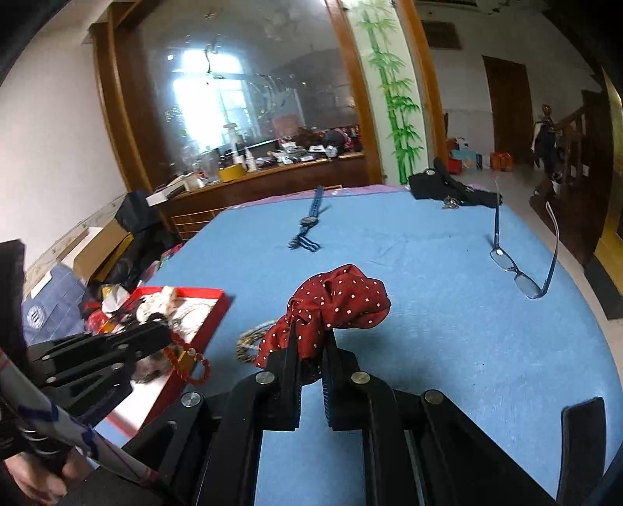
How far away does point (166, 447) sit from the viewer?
4.5 centimetres

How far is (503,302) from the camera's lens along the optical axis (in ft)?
0.785

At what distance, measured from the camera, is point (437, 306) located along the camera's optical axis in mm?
273

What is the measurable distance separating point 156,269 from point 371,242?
1.138m

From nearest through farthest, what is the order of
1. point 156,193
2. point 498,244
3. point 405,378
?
point 405,378 < point 498,244 < point 156,193

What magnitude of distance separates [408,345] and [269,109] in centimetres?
104.1

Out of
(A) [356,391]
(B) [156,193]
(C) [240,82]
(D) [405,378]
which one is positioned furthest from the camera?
(B) [156,193]

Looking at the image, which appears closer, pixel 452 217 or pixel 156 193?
pixel 452 217

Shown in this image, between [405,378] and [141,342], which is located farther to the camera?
[405,378]

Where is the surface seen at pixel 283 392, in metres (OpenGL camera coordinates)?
(-0.008, -0.042, -0.073)

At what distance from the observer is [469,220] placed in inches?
16.66

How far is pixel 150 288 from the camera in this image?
1.412ft

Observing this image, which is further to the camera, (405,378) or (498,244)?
(498,244)

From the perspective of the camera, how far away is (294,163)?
2.738 ft

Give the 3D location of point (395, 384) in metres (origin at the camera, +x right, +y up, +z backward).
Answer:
(0.088, -0.116, -0.208)

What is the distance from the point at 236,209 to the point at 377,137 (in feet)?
1.910

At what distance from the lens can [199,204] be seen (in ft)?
3.436

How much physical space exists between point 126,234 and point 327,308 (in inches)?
51.85

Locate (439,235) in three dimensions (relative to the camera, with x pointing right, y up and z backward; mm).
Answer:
(252, 64, -404)

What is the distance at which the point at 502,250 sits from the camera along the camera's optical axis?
31.1cm

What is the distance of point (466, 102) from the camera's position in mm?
2543

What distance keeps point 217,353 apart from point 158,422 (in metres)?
0.264

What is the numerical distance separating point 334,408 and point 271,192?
92.1cm
